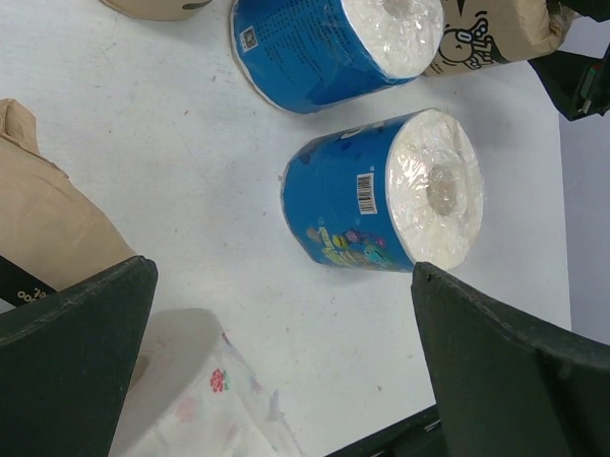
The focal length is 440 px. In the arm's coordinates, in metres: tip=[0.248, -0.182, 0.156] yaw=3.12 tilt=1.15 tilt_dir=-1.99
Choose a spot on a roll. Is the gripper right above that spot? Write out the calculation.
Roll: at (383, 188)
Where the gripper would land: (127, 267)
Offset right in the picture ~ 0.112 m
Offset up in the picture ~ 0.047 m
Picture right, in the arm's axes = (cos(yaw), sin(yaw)) = (cos(3.12), sin(3.12)) = (-1.000, 0.022)
Picture up, in the arm's axes = (-sin(yaw), cos(yaw)) = (-0.022, -1.000)
Move = offset right * picture right + offset up * picture up = 0.112 * (-1.000, 0.022) + 0.047 * (-0.022, -1.000) = (-0.113, -0.045) m
Goal = tip + move = (0.248, -0.182) + (-0.113, -0.045) = (0.135, -0.227) m
Length of the move = sqrt((-0.113)**2 + (-0.045)**2) = 0.122 m
Lined up (within 0.02 m)? 0.122 >= 0.02, so no
